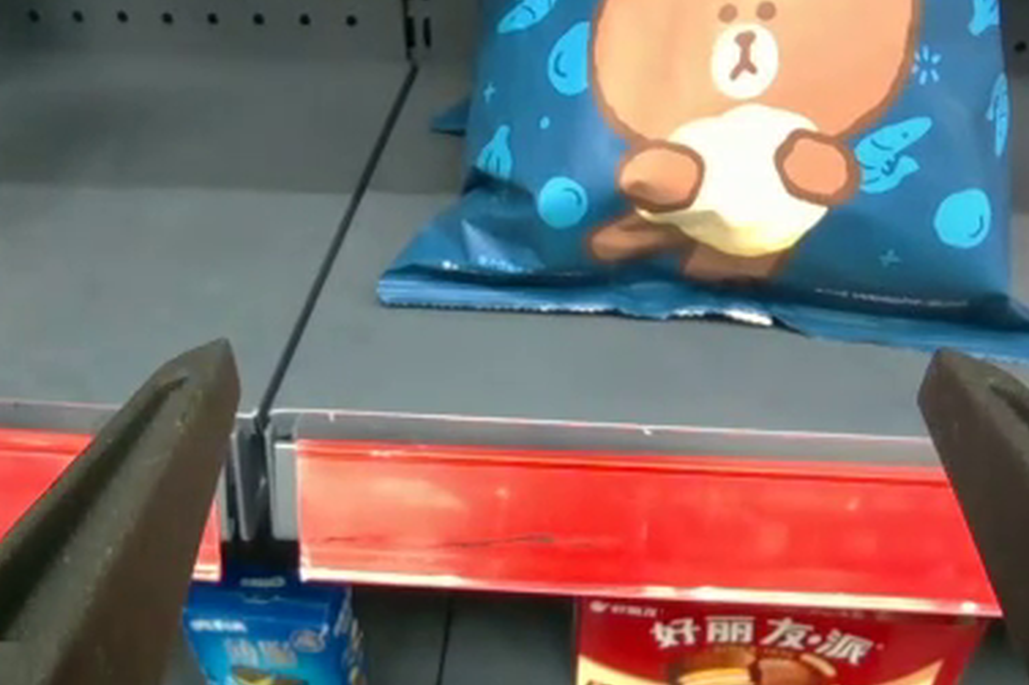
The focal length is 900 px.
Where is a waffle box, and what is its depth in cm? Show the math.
Position in the image: (754, 659)
Endpoints: (579, 650), (963, 672)
Apparent size = sqrt((963 - 579)^2 + (672 - 650)^2) = 385 px
Actual size ≈ 25.4 cm
Depth = focal length * actual size / apparent size = 900 * 25.4 / 385 = 59.4 cm
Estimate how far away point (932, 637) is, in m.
0.570
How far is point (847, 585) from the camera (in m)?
0.247
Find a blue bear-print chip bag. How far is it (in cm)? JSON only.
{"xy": [741, 105], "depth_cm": 24.7}
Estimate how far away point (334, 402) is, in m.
0.257
